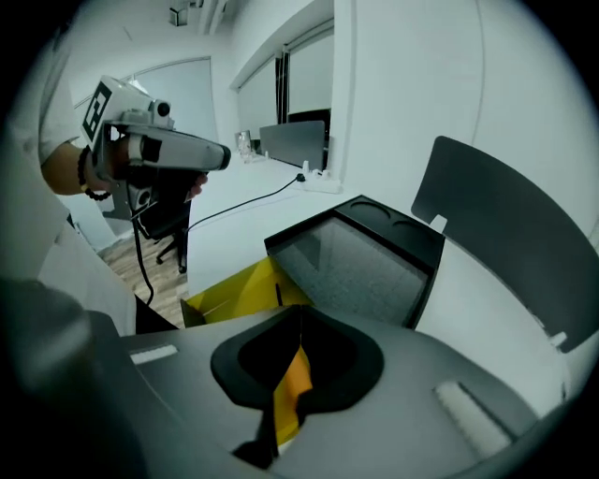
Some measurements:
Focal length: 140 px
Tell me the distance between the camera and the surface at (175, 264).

112.2 cm

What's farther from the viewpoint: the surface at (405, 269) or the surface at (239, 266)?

the surface at (239, 266)

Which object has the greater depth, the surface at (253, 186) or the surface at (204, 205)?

the surface at (253, 186)

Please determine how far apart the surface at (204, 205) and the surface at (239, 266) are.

35.6 cm

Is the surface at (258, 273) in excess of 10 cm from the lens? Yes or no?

yes

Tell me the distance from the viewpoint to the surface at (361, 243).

21.2 cm

